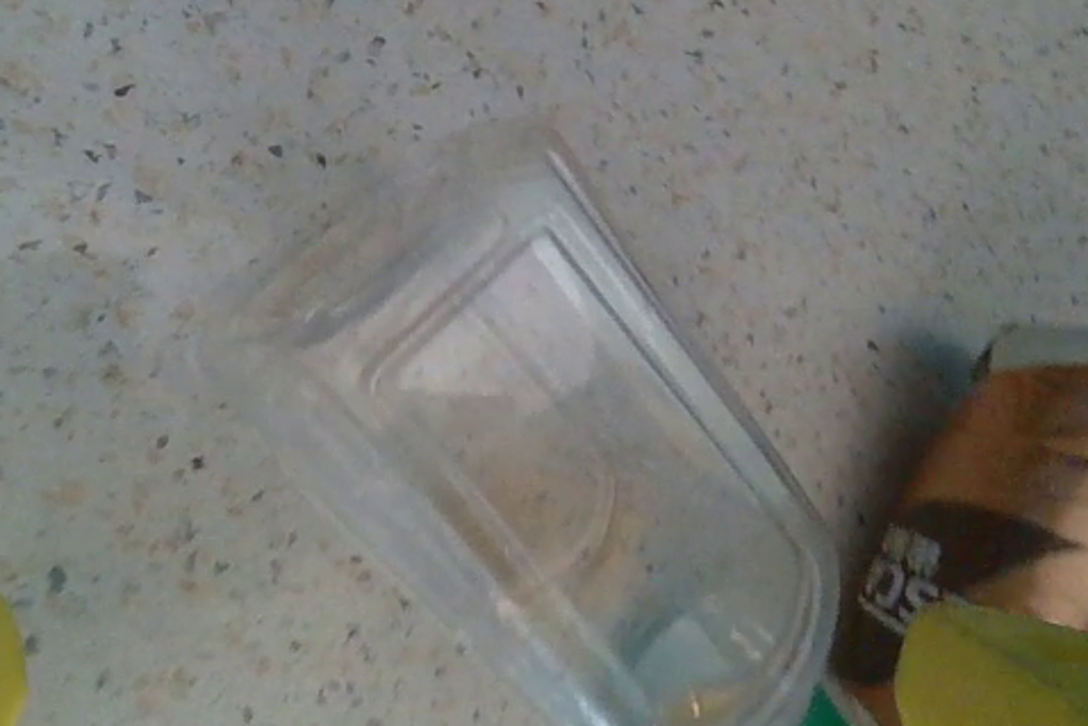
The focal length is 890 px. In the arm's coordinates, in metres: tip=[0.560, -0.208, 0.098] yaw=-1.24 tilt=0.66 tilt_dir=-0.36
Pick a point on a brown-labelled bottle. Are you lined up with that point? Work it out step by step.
Brown-labelled bottle: pixel (1036, 506)
Spot straight below the gripper: (271, 515)
Gap right in the image: about 0.148 m
Gap up in the image: about -0.002 m
Image right, in the arm's axes = (cos(yaw), sin(yaw)) = (cos(-1.24), sin(-1.24)) = (0.325, -0.946)
Image up, in the arm's axes = (-sin(yaw), cos(yaw)) = (0.946, 0.325)
Move = gap right * image right + gap up * image up = 0.148 * (0.325, -0.946) + (-0.002) * (0.946, 0.325) = (0.046, -0.141) m
New position = tip + move = (0.560, -0.208) + (0.046, -0.141) = (0.606, -0.349) m
Length of the move = sqrt(0.046^2 + (-0.141)^2) = 0.148 m
Lined up (within 0.02 m)? 0.148 >= 0.02, so no
